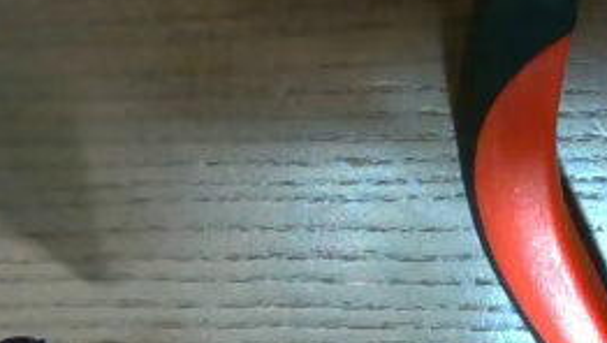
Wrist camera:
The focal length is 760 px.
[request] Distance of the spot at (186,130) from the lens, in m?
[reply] 0.103 m.
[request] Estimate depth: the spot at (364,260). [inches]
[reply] 4.3 in.
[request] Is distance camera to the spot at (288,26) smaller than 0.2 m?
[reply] Yep.
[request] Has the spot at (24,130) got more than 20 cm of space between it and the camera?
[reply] Nope.
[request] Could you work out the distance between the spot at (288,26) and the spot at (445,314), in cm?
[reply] 4.8 cm.
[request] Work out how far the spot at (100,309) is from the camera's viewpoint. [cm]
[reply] 12.1 cm.
